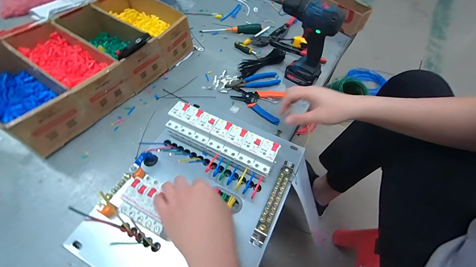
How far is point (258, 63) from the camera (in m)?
0.690
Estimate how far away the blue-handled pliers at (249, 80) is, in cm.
65.3
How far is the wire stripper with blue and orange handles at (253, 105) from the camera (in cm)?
61.5
